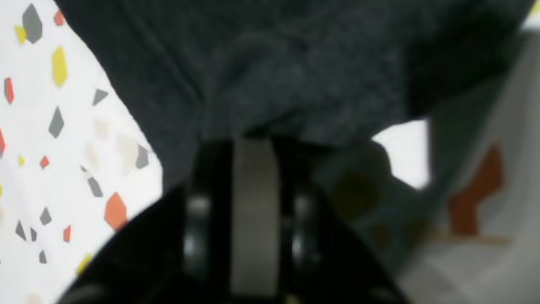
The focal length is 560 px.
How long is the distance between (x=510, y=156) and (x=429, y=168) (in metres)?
0.017

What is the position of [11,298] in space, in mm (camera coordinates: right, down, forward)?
(-124, 70, 256)

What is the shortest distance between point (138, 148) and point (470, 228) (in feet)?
0.366

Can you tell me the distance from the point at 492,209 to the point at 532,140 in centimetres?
1.6

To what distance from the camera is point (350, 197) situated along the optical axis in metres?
0.137

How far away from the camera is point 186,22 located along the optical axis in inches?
6.16

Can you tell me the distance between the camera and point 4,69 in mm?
236

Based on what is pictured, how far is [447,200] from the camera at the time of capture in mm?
127

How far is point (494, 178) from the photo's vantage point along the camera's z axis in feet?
0.395

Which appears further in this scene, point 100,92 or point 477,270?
point 100,92

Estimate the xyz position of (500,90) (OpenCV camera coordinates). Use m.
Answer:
(0.047, -0.012, 0.119)

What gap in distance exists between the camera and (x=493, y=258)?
0.397 feet

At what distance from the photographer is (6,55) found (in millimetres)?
234

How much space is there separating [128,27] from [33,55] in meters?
0.071

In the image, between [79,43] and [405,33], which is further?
[79,43]

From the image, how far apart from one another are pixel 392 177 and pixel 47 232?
0.159 m

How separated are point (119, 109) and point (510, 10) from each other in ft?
0.414

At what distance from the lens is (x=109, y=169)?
0.656 feet

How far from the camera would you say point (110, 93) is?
195 mm

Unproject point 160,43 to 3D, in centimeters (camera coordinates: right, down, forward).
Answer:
(-3.1, -3.0, 16.3)
